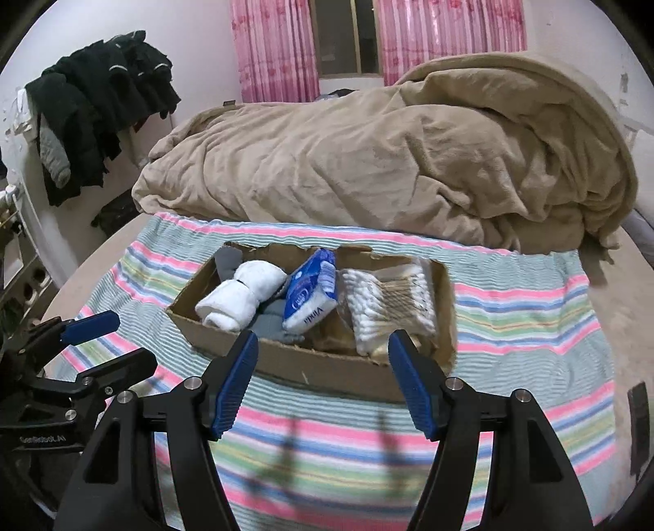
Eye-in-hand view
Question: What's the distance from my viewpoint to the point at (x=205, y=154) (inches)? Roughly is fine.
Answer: Around 20 inches.

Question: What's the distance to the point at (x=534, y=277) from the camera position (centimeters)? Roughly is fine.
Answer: 26 centimeters.

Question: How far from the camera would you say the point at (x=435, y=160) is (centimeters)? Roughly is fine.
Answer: It's roughly 32 centimeters from the lens.

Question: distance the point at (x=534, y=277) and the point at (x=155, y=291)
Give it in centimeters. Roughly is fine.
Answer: Straight line: 58 centimeters.

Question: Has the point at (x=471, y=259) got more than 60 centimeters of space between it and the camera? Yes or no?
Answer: no

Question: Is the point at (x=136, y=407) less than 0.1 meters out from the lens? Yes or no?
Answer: yes

